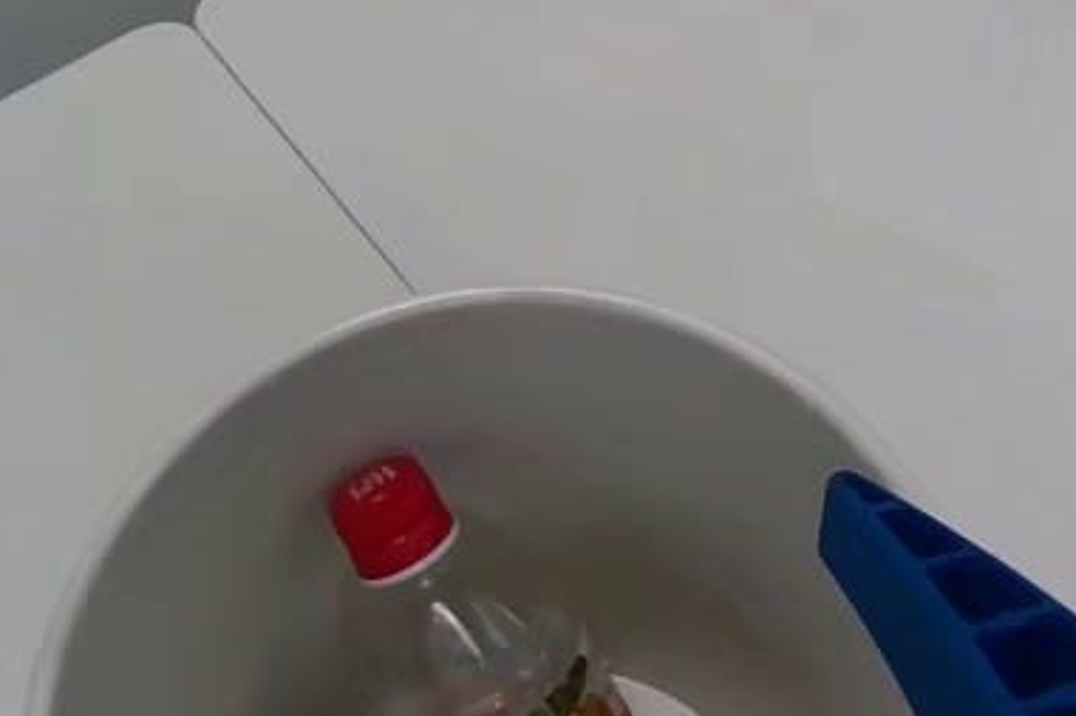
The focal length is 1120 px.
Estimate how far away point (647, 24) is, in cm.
69.2
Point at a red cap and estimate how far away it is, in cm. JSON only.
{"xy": [392, 513], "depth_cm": 31.5}
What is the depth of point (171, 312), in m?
0.624
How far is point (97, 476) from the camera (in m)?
0.562
